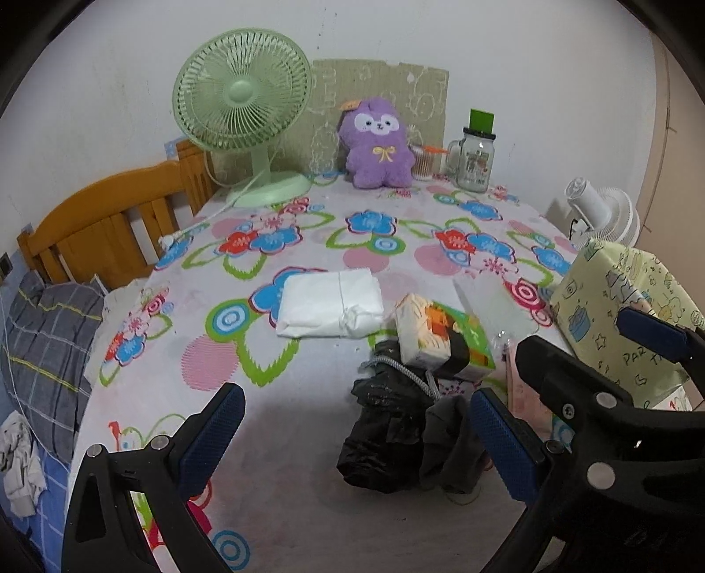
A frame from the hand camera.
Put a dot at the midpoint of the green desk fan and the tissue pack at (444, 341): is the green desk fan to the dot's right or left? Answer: Left.
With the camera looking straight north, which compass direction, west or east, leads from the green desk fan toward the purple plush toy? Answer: East.
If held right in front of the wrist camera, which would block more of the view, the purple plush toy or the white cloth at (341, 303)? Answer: The purple plush toy.
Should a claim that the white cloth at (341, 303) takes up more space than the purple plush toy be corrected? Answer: Yes.
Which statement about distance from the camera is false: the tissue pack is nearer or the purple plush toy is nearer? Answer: The purple plush toy is nearer.
